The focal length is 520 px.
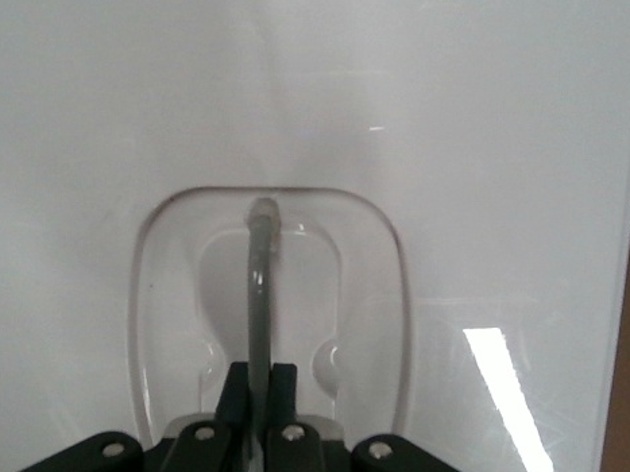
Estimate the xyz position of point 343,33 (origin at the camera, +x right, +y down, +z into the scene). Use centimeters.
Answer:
(0.8, -6.0, 15.2)

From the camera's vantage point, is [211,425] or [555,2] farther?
[555,2]

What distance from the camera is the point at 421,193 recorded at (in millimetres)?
164

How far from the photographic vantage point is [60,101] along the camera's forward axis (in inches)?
6.25

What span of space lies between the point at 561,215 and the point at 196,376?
132 millimetres

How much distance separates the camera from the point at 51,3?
150 millimetres

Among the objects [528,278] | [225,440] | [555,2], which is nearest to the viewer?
[225,440]

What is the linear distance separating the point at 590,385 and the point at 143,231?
160mm

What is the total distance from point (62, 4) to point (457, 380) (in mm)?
174

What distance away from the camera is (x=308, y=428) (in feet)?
0.40

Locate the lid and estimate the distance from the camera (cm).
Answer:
(35, 155), 16.3 cm

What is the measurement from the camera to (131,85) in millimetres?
158

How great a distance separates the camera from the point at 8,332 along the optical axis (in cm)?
17.8

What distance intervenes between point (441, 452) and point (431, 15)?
14.5cm

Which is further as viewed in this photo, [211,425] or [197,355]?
[197,355]

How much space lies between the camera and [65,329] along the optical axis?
17.7 cm

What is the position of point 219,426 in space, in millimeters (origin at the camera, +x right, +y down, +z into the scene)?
(-22, 44, 123)

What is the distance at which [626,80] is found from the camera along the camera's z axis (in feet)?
0.52
